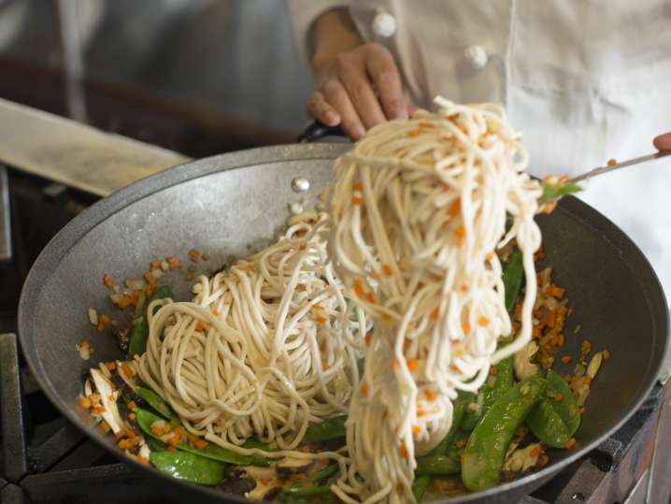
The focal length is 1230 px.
Input: The spot at pixel (594, 228) is how far from the black wok handle at pixel (319, 132)? Answer in a sentence.
Output: In the real scene, the black wok handle at pixel (319, 132) and the spot at pixel (594, 228) are separated by 274 mm, point to point.
Input: Compare the depth of the spot at pixel (503, 96) and the spot at pixel (594, 228). Which is farther? Answer in a sentence.
Output: In terms of distance to the camera, between the spot at pixel (503, 96) and the spot at pixel (594, 228) the larger belongs to the spot at pixel (503, 96).
Input: Say whether the black wok handle is located less than 1700 mm from the camera that shot this. Write 1 for yes and 0 for no.
Output: 1
Input: For the log: distance between the spot at pixel (503, 96) and the spot at pixel (518, 381)? Answer in a sentence.
Output: The direct distance between the spot at pixel (503, 96) and the spot at pixel (518, 381) works out to 278 mm.
Input: In this picture, how far from the camera is the spot at pixel (631, 433)? Tell me briefly.
Output: The spot at pixel (631, 433) sits 879 mm from the camera.
